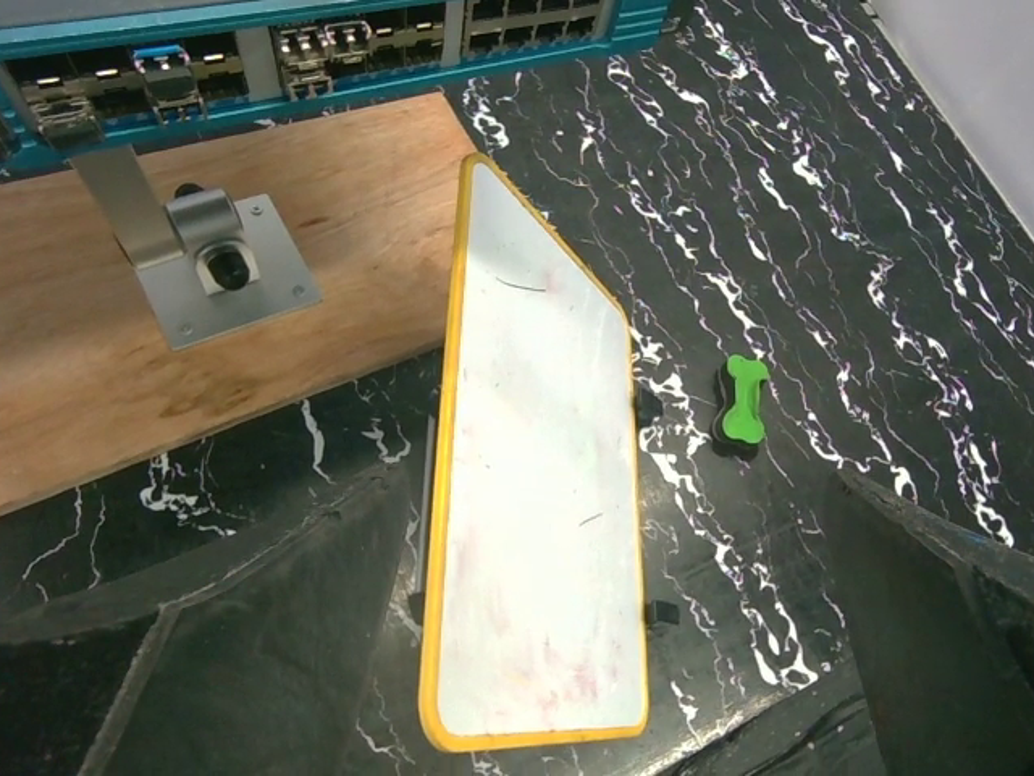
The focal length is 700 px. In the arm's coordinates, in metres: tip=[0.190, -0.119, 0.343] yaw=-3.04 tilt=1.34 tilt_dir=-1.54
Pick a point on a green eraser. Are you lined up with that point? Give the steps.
Green eraser: pixel (747, 371)
Going straight down, the gripper lands at: (495, 611)
Gap right in the image: about 0.200 m
Gap up in the image: about 0.214 m
Image right, in the arm's axes = (cos(yaw), sin(yaw)) = (cos(-3.04), sin(-3.04)) = (-0.995, -0.101)
Image up, in the arm's axes = (-sin(yaw), cos(yaw)) = (0.101, -0.995)
Move = gap right * image right + gap up * image up = 0.200 * (-0.995, -0.101) + 0.214 * (0.101, -0.995) = (-0.177, -0.233) m
Target = tip + move = (0.190, -0.119) + (-0.177, -0.233) = (0.013, -0.352) m
Distance to move = sqrt((-0.177)^2 + (-0.233)^2) = 0.293 m
Lined up (within 0.02 m)? 0.293 >= 0.02, so no
